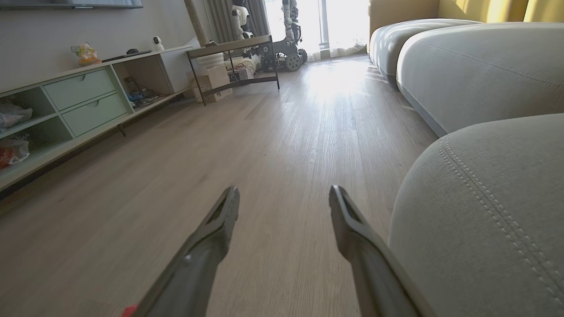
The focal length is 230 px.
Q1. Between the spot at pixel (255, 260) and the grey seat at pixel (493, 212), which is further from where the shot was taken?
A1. The spot at pixel (255, 260)

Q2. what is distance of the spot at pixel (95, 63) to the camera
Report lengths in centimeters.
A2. 150 centimeters

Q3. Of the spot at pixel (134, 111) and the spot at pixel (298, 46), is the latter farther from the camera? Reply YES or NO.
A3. YES

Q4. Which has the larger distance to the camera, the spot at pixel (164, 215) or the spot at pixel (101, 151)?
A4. The spot at pixel (101, 151)

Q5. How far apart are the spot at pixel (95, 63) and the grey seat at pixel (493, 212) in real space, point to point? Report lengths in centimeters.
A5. 208 centimeters

